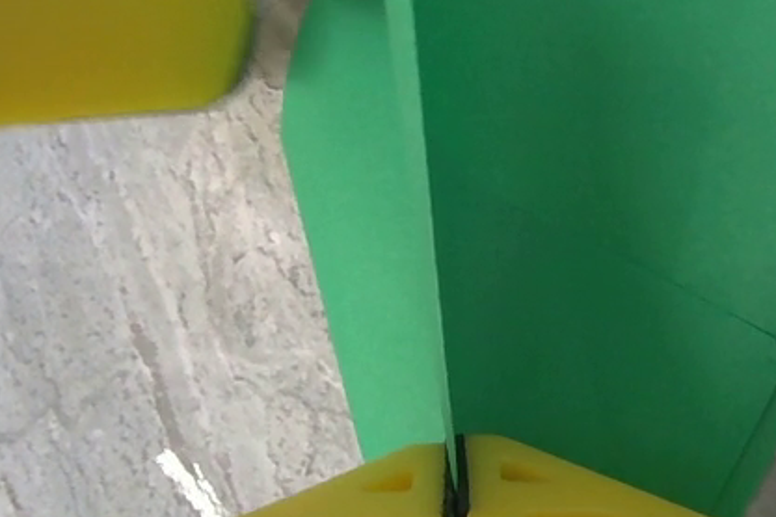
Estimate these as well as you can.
State the distance between the gripper fingertips and the paper at pixel (652, 88). (in inches) Roughly is fine. Digits only. 2
